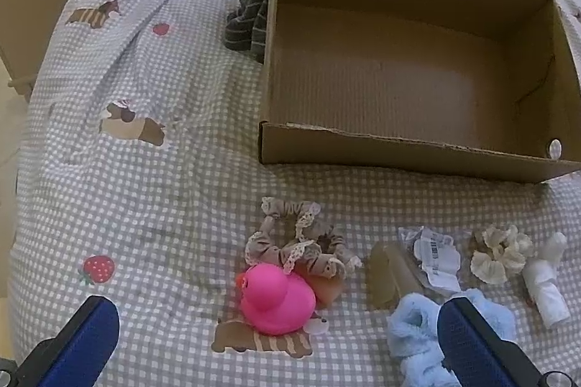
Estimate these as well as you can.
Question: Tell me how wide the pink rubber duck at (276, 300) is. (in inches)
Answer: approximately 1.9 inches

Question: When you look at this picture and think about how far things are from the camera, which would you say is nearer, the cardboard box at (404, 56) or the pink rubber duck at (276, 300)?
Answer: the pink rubber duck

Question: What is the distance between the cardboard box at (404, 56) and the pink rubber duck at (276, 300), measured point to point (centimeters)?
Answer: approximately 27.6 centimeters

